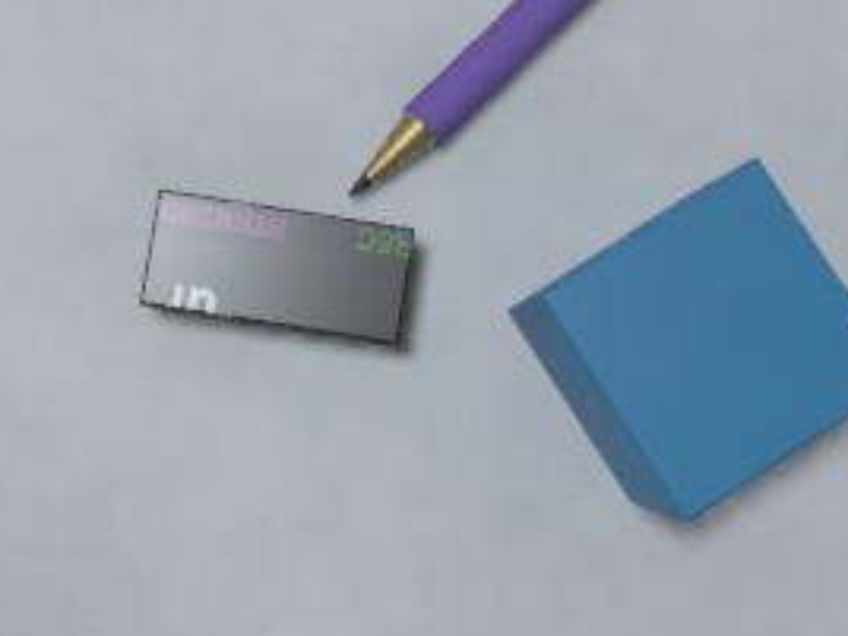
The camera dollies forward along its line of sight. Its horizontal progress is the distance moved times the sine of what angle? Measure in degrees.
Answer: 5
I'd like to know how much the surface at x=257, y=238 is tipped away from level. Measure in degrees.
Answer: 0
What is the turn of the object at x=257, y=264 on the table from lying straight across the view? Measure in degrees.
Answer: 9
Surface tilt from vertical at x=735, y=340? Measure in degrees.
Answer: 90
